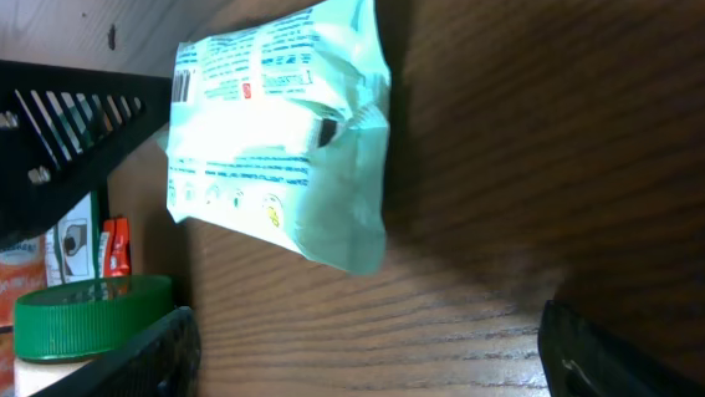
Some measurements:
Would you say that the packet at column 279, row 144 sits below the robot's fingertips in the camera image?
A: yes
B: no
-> B
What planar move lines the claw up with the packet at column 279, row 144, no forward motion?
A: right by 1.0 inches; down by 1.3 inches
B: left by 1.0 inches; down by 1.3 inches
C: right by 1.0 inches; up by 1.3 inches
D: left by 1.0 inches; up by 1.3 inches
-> D
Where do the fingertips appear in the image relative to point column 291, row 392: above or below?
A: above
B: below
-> A
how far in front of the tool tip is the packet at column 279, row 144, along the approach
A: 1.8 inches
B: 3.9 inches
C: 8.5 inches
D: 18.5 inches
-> A
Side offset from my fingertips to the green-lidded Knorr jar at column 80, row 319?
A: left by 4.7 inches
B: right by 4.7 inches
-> A
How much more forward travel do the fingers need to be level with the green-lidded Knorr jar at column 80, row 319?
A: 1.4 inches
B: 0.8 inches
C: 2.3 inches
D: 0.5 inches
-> C
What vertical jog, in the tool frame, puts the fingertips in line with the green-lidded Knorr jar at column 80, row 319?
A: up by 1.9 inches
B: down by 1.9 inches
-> B
